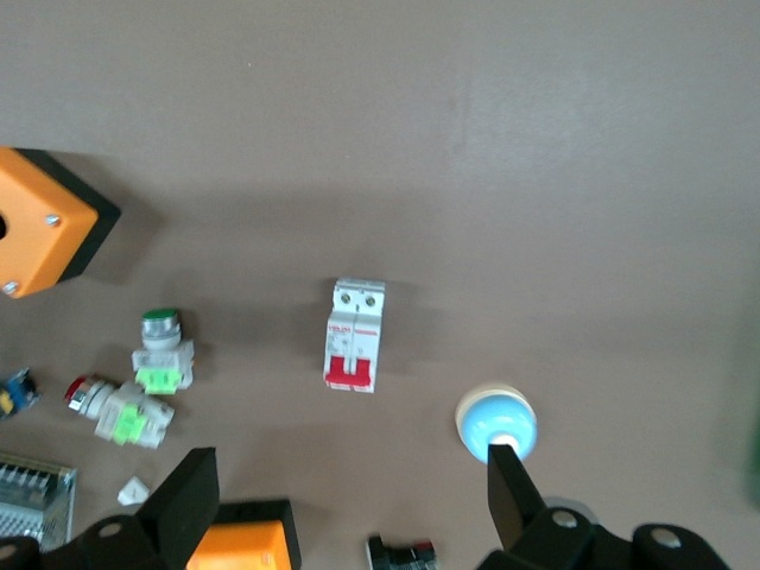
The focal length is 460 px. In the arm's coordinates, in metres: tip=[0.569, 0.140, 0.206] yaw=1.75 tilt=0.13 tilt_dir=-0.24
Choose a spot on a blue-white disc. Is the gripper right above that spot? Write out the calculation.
Blue-white disc: at (496, 425)
Where the gripper would land: (377, 318)
Offset right in the image ~ 0.092 m
Offset up in the image ~ -0.095 m
Image right, in the arm's axes = (cos(yaw), sin(yaw)) = (cos(1.75), sin(1.75)) = (-0.178, 0.984)
Image up, in the arm's axes = (-sin(yaw), cos(yaw)) = (-0.984, -0.178)
Move = offset right * image right + offset up * image up = 0.092 * (-0.178, 0.984) + (-0.095) * (-0.984, -0.178) = (0.077, 0.107) m
Target = tip + move = (0.569, 0.140) + (0.077, 0.107) = (0.646, 0.247) m
Distance to move = sqrt(0.077**2 + 0.107**2) = 0.132 m
Lined up (within 0.02 m)? 0.132 >= 0.02, so no
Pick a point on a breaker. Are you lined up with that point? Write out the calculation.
Breaker: at (355, 335)
Where the gripper would land: (377, 318)
Offset right in the image ~ -0.014 m
Offset up in the image ~ -0.009 m
Image right, in the arm's axes = (cos(yaw), sin(yaw)) = (cos(1.75), sin(1.75)) = (-0.178, 0.984)
Image up, in the arm's axes = (-sin(yaw), cos(yaw)) = (-0.984, -0.178)
Move = offset right * image right + offset up * image up = -0.014 * (-0.178, 0.984) + (-0.009) * (-0.984, -0.178) = (0.011, -0.012) m
Target = tip + move = (0.569, 0.140) + (0.011, -0.012) = (0.580, 0.128) m
Distance to move = sqrt(0.011**2 + (-0.012)**2) = 0.016 m
Lined up (within 0.02 m)? 0.016 < 0.02, so yes
